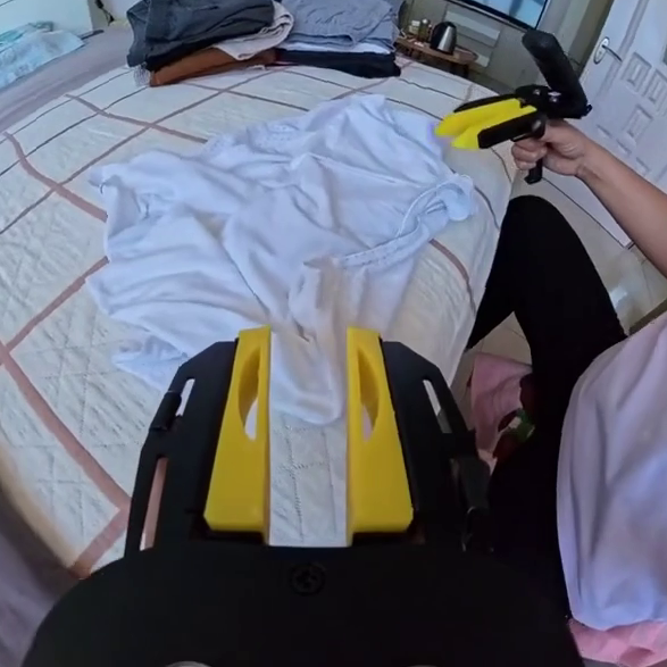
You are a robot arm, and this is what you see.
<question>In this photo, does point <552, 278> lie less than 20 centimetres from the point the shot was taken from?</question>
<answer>No.</answer>
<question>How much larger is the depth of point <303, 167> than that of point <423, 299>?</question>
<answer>6.5 centimetres.</answer>
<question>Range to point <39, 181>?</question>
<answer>30.7 centimetres.</answer>
